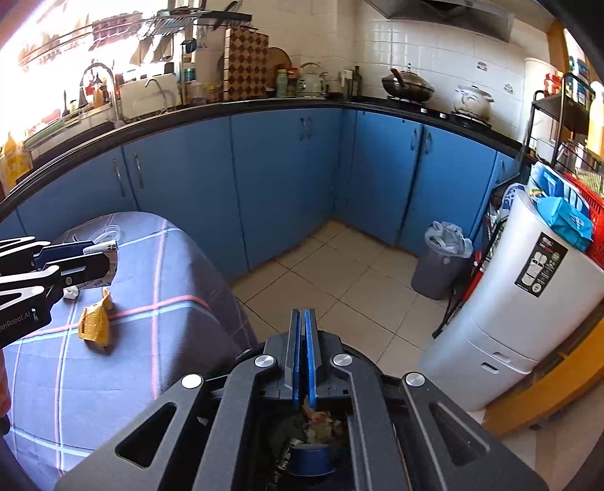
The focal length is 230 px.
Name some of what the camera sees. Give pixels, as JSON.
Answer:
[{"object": "yellow wrapper", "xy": [94, 321]}, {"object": "bin", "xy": [272, 422]}]

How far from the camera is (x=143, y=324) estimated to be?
20.3 cm

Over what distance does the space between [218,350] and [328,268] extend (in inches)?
37.40

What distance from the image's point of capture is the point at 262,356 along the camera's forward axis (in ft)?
0.26

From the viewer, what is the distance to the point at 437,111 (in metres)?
0.96

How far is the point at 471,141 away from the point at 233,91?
3.774 ft

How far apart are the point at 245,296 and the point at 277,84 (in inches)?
51.75

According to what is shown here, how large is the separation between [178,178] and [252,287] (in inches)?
23.71

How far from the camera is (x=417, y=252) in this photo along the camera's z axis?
1.20 meters

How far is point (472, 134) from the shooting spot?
27.97 inches

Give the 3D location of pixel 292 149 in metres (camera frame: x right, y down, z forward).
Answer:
(-0.041, -0.455, 0.921)

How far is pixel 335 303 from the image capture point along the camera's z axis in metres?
1.00

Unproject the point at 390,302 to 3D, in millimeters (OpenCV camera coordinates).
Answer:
(408, 216, 999)

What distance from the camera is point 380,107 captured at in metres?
0.93

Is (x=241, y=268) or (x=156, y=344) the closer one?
(x=156, y=344)

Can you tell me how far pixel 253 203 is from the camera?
0.92 metres

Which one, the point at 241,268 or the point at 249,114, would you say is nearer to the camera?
the point at 249,114

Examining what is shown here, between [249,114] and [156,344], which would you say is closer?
[156,344]
